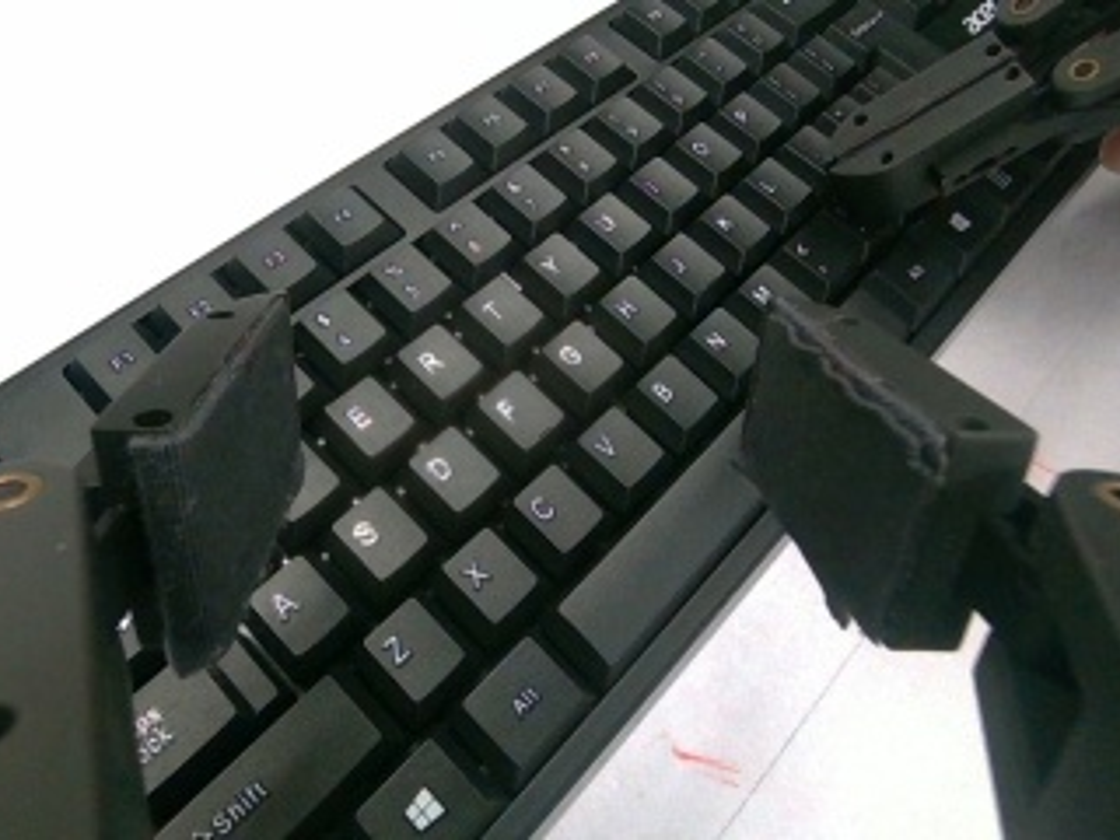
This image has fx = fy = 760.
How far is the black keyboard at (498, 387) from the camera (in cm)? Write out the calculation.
True span ≈ 13.1 cm
Edge pixels: (358, 163), (674, 667)
Span in the image = √((674 − 358)² + (667 − 163)²) = 595 px
Distance = focal length × true span / span in the image = 760 × 13.1 / 595 = 16.7 cm
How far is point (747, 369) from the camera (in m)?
0.17
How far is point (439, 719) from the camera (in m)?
0.13
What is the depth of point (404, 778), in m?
0.12
